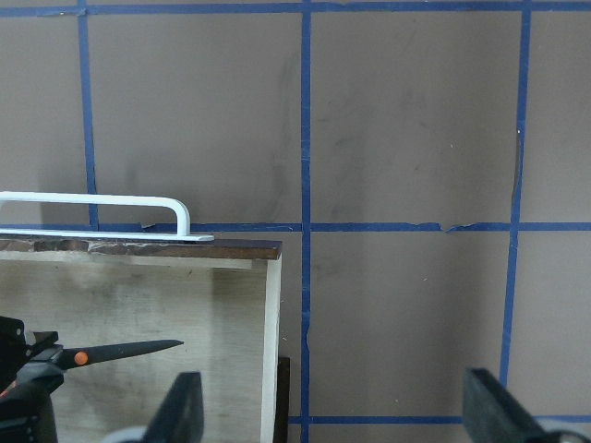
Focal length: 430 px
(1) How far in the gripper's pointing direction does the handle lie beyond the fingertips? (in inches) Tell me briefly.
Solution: 7.4 inches or so.
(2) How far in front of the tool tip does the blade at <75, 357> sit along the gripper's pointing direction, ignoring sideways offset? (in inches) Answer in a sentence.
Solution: I'd say 7.3 inches.
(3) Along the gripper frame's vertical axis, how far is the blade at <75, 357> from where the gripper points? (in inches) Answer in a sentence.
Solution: The TCP, moving up or down in the gripper's own frame to center on the blade at <75, 357>, needs to go 2.8 inches down.
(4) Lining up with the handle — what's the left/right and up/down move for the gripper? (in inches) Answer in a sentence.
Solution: Shift 9.7 inches to the left and 2.4 inches up.
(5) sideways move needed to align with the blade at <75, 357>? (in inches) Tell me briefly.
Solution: Maybe 7.7 inches to the left.
